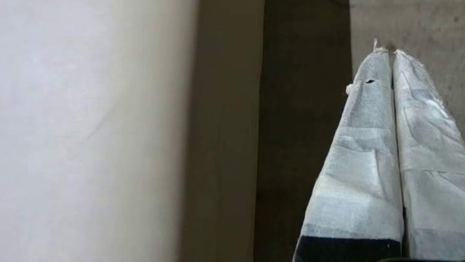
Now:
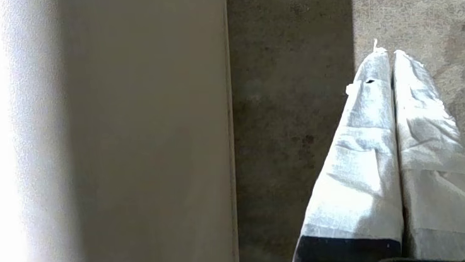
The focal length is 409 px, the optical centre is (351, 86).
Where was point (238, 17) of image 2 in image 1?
[260, 117]
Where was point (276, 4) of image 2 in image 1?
[292, 107]
